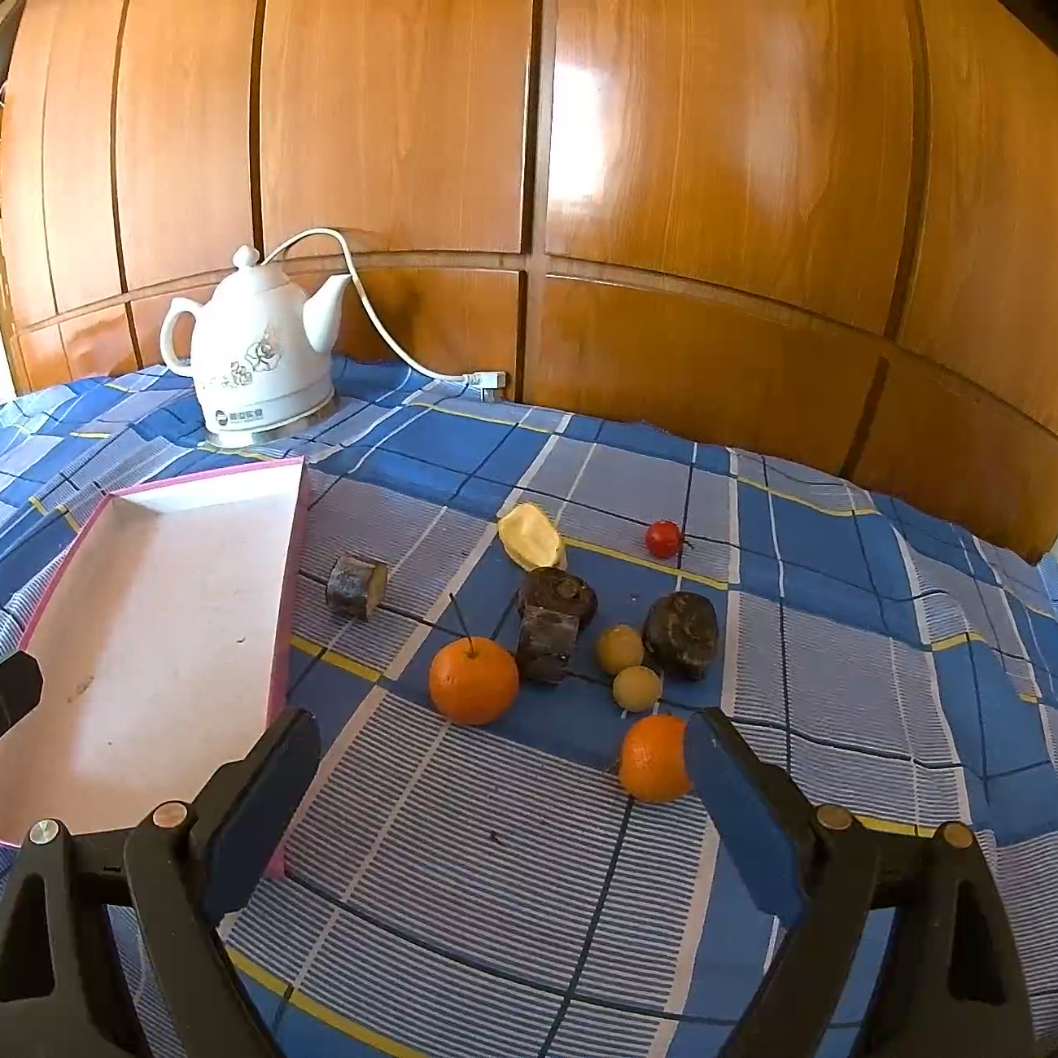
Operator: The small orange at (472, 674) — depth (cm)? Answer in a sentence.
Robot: Measured from the camera, the small orange at (472, 674) is 21.7 centimeters away.
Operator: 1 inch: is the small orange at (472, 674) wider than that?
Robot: yes
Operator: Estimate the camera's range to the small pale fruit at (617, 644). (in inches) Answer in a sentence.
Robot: Relative to the camera, the small pale fruit at (617, 644) sits at a depth of 9.8 inches.
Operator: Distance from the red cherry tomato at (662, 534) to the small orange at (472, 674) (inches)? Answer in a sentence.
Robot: From the small orange at (472, 674) to the red cherry tomato at (662, 534) it is 7.1 inches.
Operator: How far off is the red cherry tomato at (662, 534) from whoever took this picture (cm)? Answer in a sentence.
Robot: The red cherry tomato at (662, 534) is at a depth of 32.9 centimeters.
